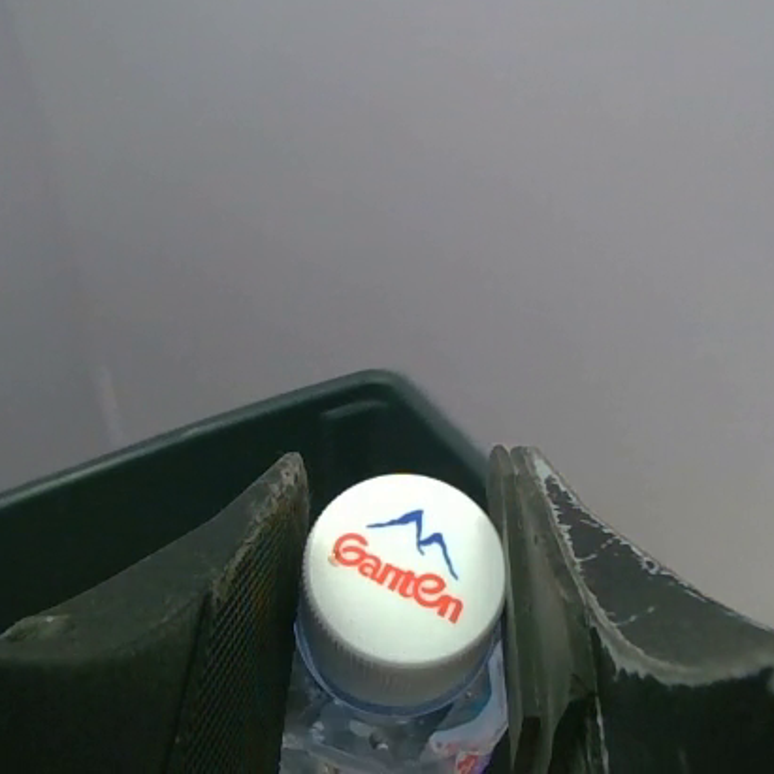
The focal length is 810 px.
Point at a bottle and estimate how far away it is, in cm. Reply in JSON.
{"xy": [396, 693], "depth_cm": 11.2}
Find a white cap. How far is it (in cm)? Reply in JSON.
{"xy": [400, 609], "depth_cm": 11.2}
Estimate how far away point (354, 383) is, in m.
0.454
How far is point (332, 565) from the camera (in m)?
0.114
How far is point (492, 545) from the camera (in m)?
0.122
